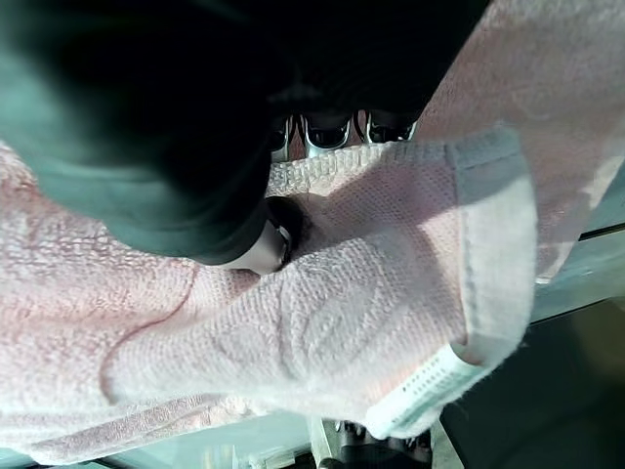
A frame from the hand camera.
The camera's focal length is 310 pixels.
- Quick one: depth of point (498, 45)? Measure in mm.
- 150 millimetres
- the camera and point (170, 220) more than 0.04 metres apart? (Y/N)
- Y
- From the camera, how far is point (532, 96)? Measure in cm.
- 17.4 centimetres
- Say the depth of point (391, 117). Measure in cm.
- 10.3 centimetres
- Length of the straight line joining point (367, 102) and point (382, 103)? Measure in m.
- 0.005 metres
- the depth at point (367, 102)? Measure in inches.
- 3.7 inches
